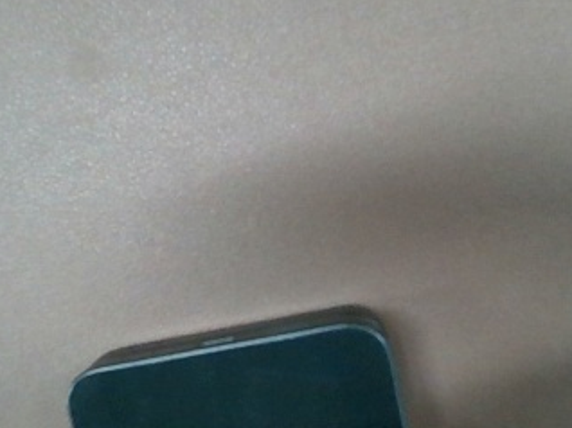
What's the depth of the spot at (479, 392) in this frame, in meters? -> approximately 0.157 m
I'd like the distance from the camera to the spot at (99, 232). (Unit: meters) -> approximately 0.163 m
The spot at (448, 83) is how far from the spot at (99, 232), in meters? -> approximately 0.086 m
